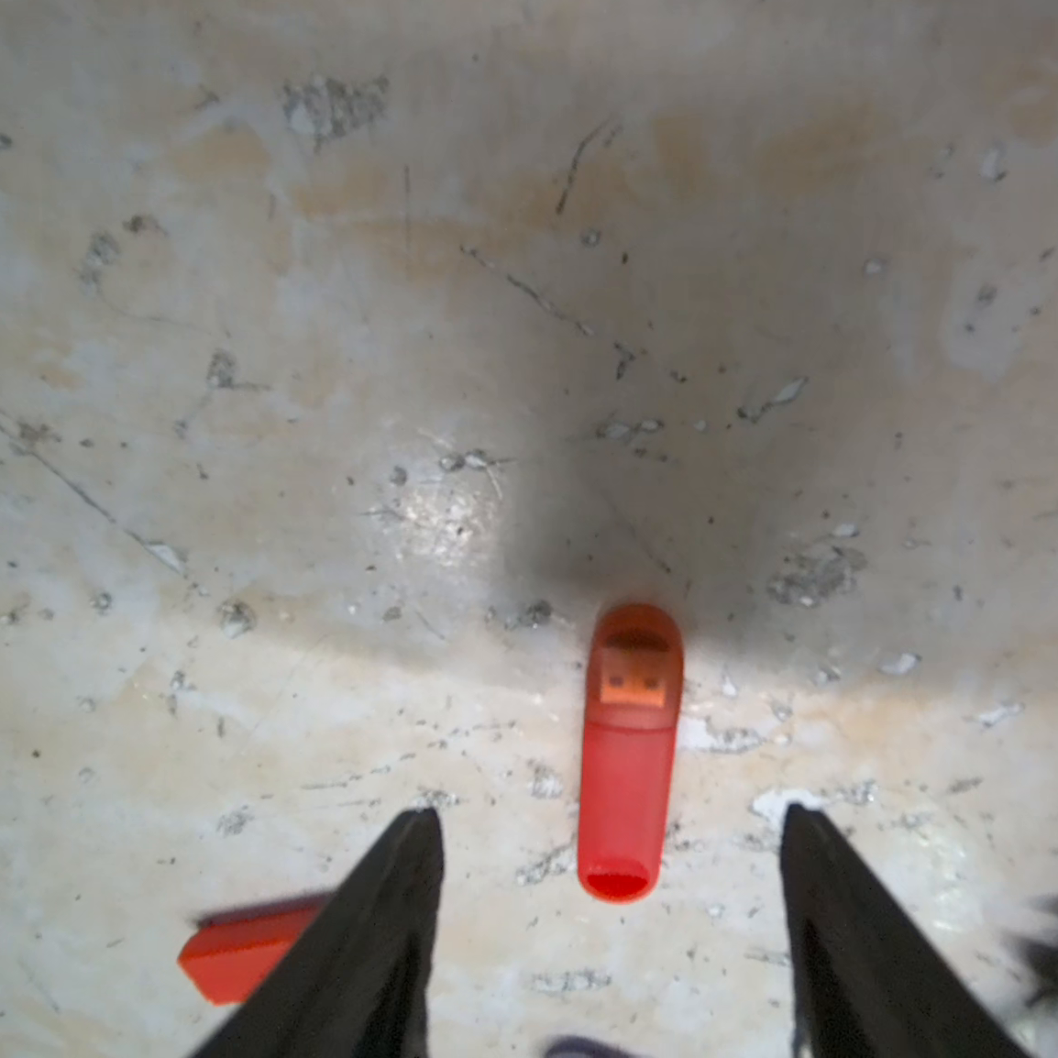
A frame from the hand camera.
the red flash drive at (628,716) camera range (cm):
11
